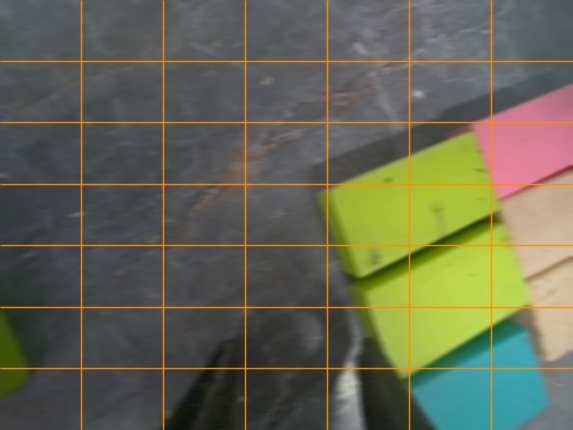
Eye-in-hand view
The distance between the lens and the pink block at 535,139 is 11 cm.
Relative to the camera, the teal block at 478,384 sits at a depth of 10 cm.
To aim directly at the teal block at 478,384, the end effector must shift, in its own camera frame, down.
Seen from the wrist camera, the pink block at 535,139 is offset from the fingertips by 9 cm to the right.
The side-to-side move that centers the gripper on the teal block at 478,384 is 6 cm to the right.
